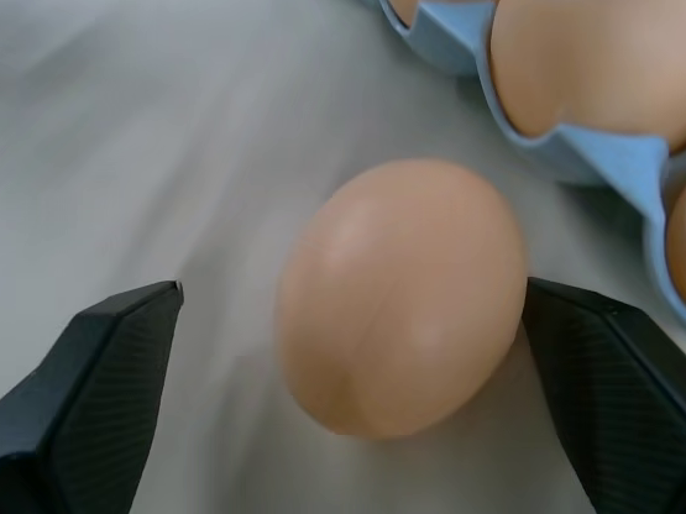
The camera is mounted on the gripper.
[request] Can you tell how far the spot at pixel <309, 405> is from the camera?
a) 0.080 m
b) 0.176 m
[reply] a) 0.080 m
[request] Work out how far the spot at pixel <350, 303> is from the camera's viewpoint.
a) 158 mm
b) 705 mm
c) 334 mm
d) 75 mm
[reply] d) 75 mm
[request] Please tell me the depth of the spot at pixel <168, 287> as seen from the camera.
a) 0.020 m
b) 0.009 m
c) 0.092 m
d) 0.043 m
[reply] c) 0.092 m
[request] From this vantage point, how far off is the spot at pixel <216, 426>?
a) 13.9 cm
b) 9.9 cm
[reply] b) 9.9 cm
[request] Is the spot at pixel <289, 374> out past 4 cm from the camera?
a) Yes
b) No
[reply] a) Yes
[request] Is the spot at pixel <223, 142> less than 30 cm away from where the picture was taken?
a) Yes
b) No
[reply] a) Yes
